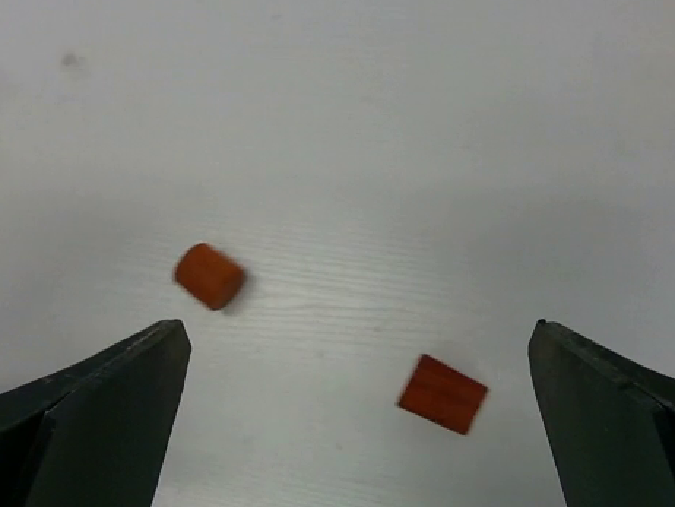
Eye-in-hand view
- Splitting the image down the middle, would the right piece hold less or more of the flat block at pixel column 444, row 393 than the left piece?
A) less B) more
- B
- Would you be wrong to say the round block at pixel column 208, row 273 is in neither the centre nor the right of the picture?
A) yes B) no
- B
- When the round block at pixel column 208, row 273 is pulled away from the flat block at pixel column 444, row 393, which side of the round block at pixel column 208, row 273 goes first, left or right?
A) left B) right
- A
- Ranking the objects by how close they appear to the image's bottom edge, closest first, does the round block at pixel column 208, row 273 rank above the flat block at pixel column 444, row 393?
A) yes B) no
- B
